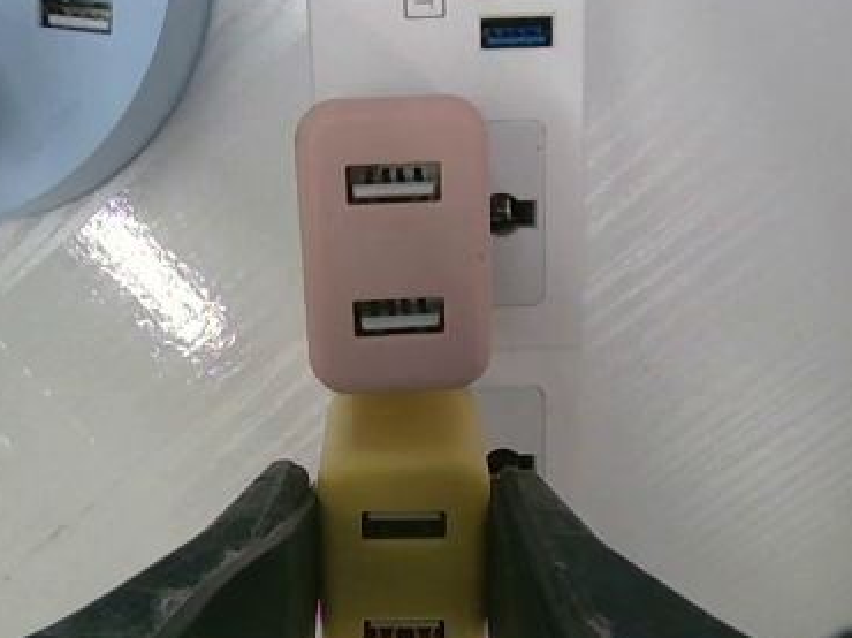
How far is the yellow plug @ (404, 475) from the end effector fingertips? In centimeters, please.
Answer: 2.1
